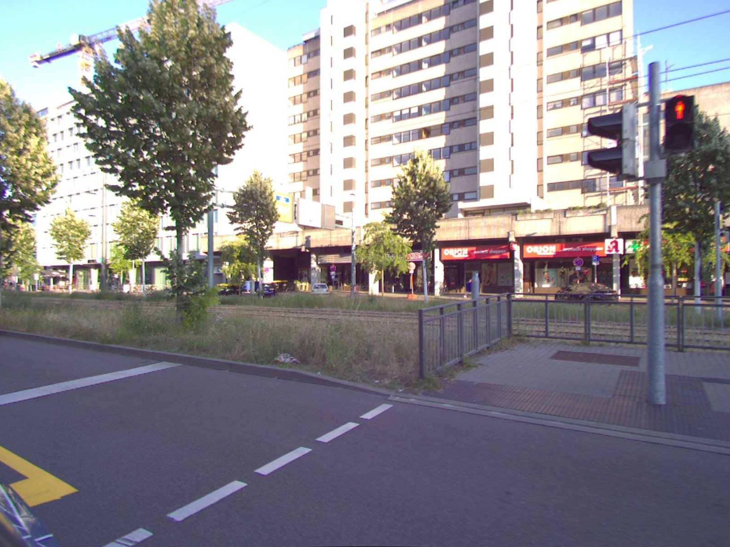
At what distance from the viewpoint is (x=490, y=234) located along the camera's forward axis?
122 ft

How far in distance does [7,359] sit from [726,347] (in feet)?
44.0

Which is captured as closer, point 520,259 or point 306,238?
point 520,259

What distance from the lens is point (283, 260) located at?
6599 centimetres

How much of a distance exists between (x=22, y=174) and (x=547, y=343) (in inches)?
692

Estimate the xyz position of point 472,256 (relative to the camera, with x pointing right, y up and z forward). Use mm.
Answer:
(9383, 1427, 39385)

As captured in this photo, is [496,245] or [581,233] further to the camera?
[496,245]

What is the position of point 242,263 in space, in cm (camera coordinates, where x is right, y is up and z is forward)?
(-1193, 94, 4472)

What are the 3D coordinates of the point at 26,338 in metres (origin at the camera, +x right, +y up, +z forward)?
(-7.81, -1.47, 10.57)

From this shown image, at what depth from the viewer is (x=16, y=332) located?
1109 cm

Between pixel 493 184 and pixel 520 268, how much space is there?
13417 mm

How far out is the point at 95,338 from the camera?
976cm

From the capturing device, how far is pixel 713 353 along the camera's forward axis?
788cm

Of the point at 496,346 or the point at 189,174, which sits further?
the point at 189,174

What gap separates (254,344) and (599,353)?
6.34 meters

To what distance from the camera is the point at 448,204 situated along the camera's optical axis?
813 inches

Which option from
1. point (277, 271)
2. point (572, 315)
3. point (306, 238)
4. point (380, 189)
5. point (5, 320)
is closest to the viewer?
point (5, 320)

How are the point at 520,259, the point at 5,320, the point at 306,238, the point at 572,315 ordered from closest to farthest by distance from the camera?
1. the point at 5,320
2. the point at 572,315
3. the point at 520,259
4. the point at 306,238

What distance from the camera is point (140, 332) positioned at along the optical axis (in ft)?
33.1

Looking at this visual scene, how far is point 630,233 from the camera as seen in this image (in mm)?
37458

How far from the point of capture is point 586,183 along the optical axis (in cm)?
4683

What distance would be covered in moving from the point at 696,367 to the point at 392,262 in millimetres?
30151

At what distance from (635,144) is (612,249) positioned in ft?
101
